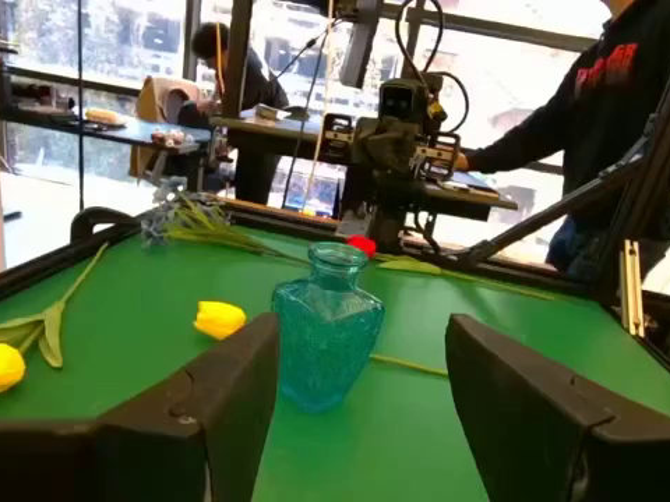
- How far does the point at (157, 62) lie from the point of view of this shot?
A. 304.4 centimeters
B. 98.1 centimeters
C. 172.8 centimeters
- A
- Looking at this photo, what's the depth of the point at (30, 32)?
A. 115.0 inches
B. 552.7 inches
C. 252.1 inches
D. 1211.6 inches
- A
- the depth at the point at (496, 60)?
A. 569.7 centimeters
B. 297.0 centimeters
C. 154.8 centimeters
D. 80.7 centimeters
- B
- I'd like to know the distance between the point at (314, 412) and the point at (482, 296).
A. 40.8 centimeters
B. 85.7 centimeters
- A
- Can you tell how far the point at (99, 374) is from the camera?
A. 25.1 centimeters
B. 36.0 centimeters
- B
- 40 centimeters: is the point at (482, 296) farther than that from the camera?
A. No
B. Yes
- B
